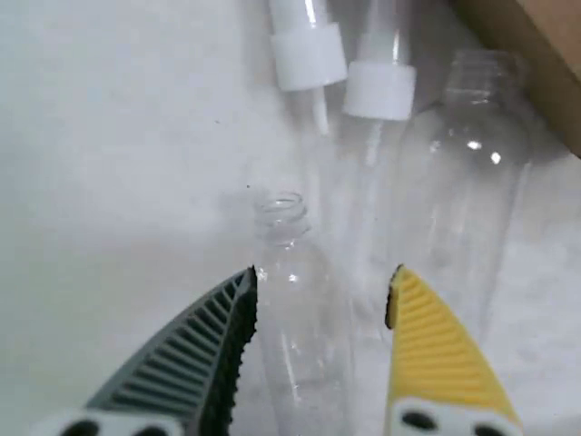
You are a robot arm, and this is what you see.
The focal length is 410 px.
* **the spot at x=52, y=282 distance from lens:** 8 in
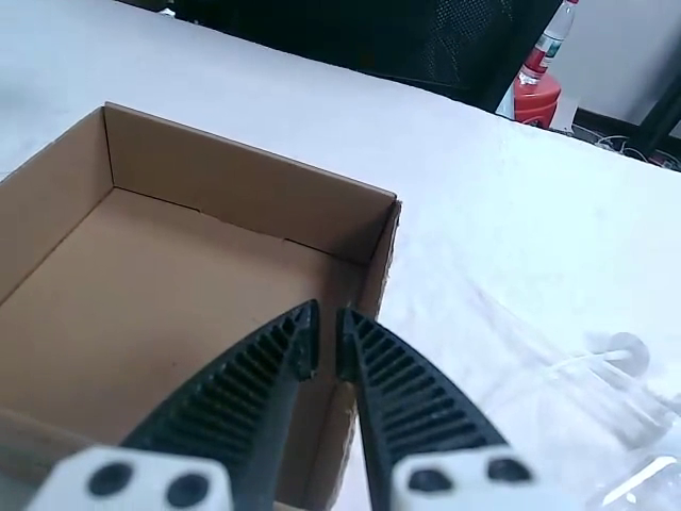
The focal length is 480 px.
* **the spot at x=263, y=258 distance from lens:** 10 in
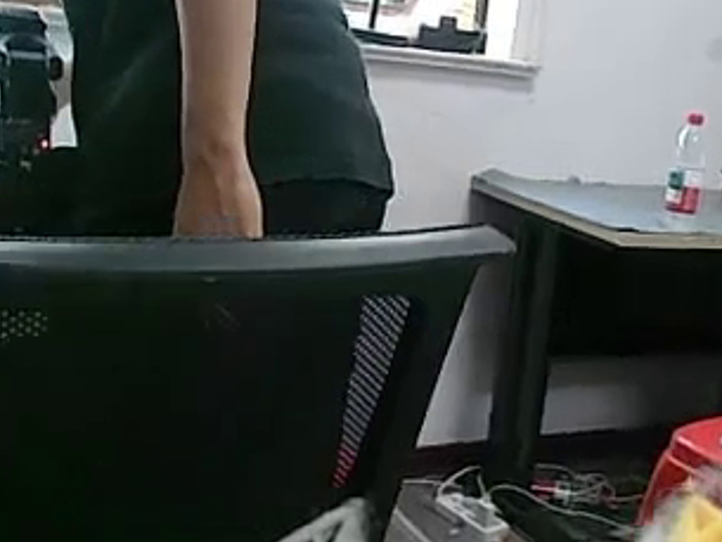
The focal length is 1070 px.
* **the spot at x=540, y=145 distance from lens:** 80 in
